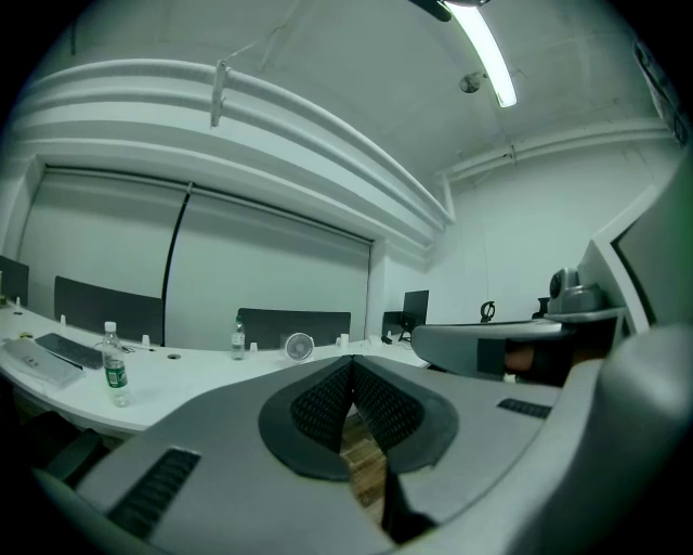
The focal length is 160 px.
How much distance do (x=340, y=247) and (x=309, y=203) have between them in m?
0.546

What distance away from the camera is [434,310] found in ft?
6.902

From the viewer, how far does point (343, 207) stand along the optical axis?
4.597 feet

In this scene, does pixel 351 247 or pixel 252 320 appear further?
pixel 351 247

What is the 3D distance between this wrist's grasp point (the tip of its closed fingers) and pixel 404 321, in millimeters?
1518

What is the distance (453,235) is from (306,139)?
2188 millimetres

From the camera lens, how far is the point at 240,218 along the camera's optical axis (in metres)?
1.051

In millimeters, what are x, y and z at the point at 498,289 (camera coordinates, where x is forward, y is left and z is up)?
(1548, -1789, -169)

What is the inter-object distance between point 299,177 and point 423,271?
6.448 feet

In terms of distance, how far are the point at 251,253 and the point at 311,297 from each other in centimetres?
59.2

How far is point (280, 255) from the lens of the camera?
4.037ft

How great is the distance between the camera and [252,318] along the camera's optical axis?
0.834m

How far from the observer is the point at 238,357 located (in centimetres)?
67.0

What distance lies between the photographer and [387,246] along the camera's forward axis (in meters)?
1.707

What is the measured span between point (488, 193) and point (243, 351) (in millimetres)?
3095

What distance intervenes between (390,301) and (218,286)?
152.9 cm

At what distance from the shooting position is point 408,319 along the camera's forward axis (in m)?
1.402

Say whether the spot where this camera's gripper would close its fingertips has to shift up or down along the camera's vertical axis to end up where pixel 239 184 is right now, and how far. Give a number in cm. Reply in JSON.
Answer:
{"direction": "up", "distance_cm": 67.1}

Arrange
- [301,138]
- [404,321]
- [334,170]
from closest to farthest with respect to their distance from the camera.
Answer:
1. [301,138]
2. [334,170]
3. [404,321]

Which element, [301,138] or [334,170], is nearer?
[301,138]

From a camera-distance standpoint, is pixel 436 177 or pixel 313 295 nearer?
pixel 313 295

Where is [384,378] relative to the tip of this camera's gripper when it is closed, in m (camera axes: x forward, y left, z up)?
(-0.032, -0.011, -0.002)

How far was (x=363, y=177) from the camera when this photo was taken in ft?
3.664

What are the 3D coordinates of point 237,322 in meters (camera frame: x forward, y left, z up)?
(0.706, 0.551, -0.232)

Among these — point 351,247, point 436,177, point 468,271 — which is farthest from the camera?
point 436,177

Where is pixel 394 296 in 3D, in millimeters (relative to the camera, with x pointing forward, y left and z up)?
(1734, -500, -225)

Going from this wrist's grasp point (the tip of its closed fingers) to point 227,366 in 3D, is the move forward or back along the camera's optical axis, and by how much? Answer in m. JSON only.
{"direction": "forward", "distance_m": 0.470}
